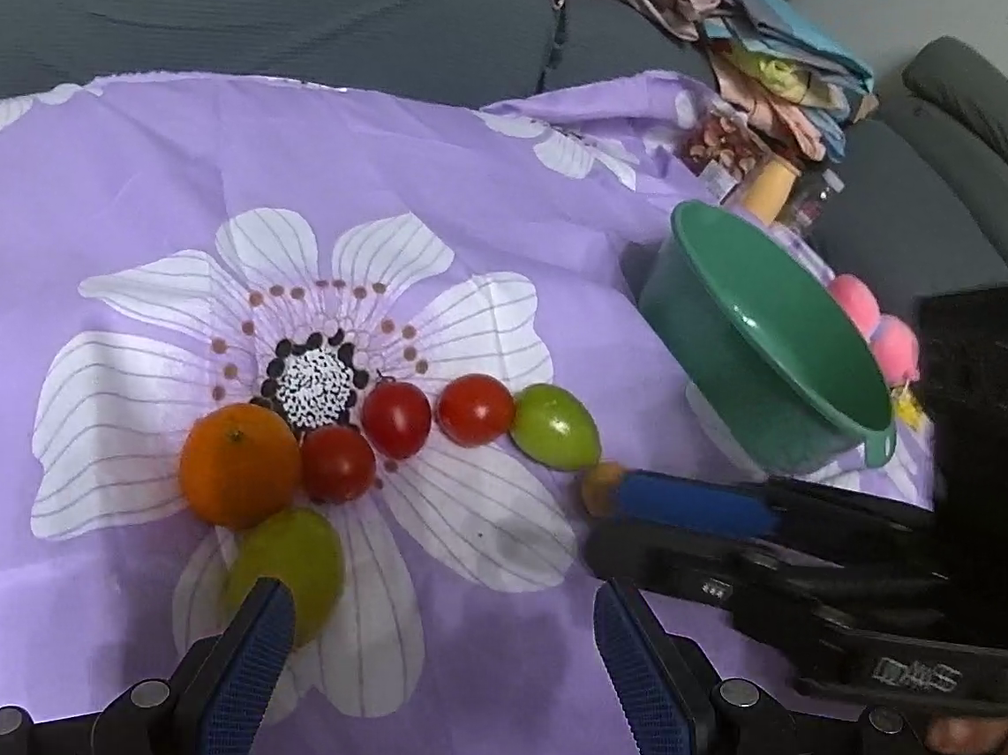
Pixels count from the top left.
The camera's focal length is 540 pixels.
Sorting detections by x ascending, would the green bowl @ (x=797, y=390) come before or after an object sitting exactly at the image centre?
after
Should a person facing the camera turn right to look at the dark red tomato @ (x=336, y=457)?
yes
